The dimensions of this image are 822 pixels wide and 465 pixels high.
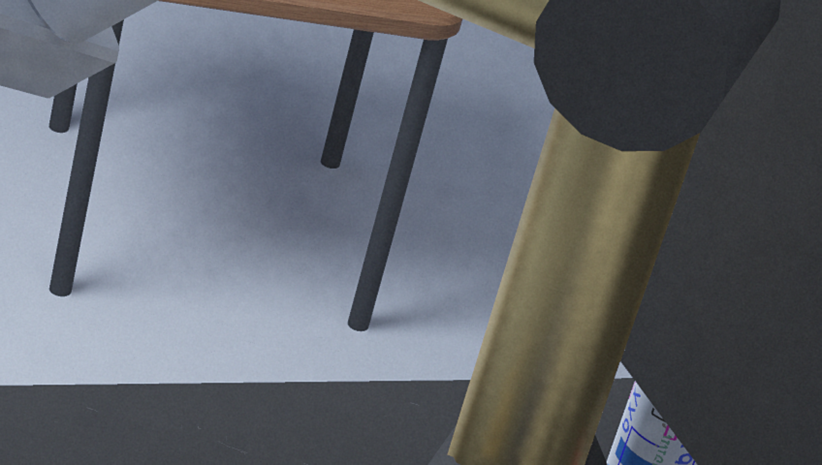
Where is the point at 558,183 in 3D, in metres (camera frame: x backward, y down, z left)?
(-1.190, -0.023, -0.071)

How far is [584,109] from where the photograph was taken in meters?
1.145

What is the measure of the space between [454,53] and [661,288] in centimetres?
245.1

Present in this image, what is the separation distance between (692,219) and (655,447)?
18.7 cm

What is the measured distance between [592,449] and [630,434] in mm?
180

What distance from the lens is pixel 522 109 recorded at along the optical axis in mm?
3740

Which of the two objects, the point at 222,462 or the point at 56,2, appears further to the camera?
the point at 222,462

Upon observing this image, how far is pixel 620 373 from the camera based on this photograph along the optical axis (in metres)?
3.223

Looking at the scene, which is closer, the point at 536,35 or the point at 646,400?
the point at 536,35

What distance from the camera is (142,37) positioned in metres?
3.657

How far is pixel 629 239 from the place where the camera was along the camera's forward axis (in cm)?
119.4

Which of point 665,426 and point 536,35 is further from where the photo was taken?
point 665,426

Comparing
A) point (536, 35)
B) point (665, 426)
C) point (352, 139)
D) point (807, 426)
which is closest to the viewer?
point (536, 35)

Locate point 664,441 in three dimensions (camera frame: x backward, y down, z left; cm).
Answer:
(-149.8, 12.5, -15.2)

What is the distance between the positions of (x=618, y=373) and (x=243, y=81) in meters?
0.761

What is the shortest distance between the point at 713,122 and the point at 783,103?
0.214ft

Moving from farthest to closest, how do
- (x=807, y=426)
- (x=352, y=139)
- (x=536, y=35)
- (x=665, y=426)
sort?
(x=352, y=139) → (x=665, y=426) → (x=807, y=426) → (x=536, y=35)

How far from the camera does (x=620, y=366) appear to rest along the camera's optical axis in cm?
323.6

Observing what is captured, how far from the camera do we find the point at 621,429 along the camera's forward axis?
1525 mm

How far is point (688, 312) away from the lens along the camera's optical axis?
1.383 metres

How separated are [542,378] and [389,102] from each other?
2.446 m

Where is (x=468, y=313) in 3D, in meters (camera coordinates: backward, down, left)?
(-3.257, 0.106, -0.075)

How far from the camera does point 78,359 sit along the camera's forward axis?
298.2 centimetres
